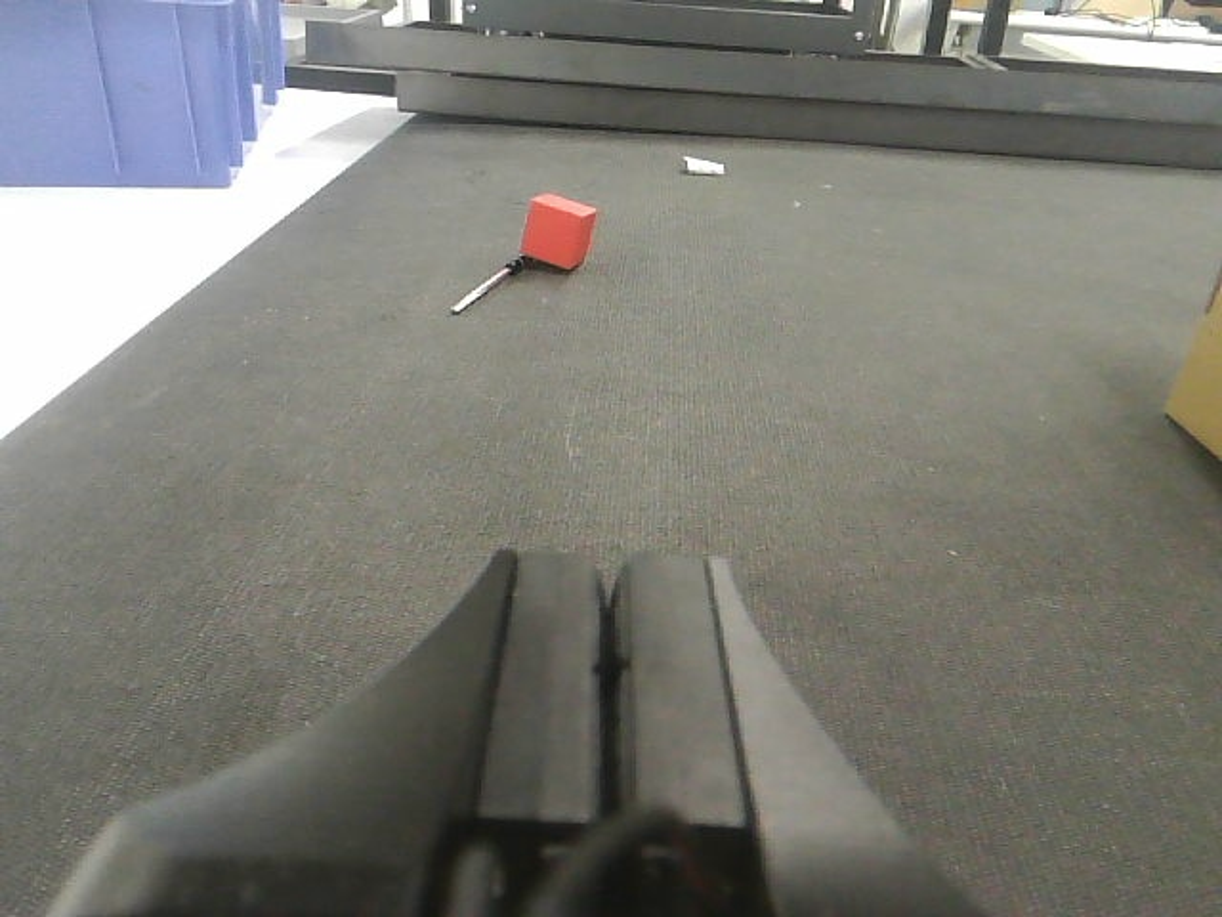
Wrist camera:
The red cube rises 1.6 inches from the work surface.
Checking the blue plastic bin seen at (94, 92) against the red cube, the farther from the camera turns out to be the blue plastic bin.
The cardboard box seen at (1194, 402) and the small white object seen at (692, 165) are 19.5 inches apart.
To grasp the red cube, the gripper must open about 1.7 inches.
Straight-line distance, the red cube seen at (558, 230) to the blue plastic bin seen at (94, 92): 18.0 inches.
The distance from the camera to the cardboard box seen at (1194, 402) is 17.6 inches.
